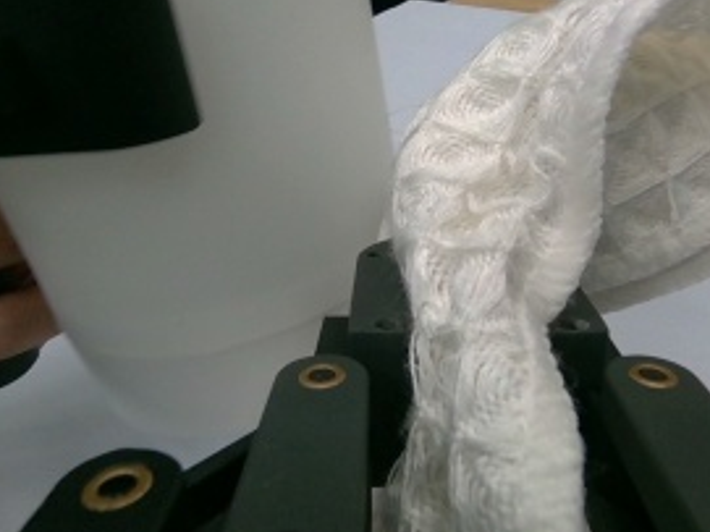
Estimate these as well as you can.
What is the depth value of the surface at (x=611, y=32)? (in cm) 7.3 centimetres
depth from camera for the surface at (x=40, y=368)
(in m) 0.281 metres
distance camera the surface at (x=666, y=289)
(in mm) 132 millimetres
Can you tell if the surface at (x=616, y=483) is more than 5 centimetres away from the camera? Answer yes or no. Yes
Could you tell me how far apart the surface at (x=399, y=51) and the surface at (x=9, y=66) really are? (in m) 0.447 metres
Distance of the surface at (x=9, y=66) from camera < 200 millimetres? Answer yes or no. Yes
